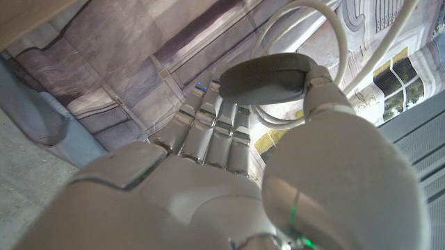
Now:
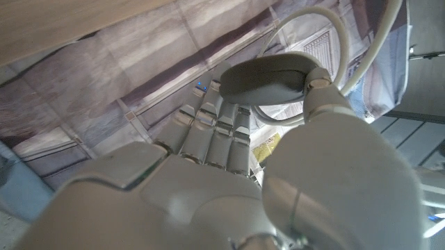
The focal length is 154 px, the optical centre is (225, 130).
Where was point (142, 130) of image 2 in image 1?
[177, 90]
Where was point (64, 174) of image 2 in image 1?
[110, 133]
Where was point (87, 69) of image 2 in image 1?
[119, 22]
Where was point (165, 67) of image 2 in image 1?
[197, 13]
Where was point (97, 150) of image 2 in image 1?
[136, 111]
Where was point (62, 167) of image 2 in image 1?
[108, 126]
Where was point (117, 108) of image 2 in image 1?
[151, 66]
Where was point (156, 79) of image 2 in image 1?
[188, 29]
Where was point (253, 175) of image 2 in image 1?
hidden
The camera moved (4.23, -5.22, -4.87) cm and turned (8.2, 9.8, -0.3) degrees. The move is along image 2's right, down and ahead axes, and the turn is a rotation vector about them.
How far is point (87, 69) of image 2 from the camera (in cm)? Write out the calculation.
In image 1: (119, 22)
Lens distortion: small, but non-square pixels can throw off triangulation
Estimated depth ≈ 44.8 cm
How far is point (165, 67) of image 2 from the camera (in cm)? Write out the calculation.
In image 1: (197, 13)
Lens distortion: small, but non-square pixels can throw off triangulation
Estimated depth ≈ 50.8 cm
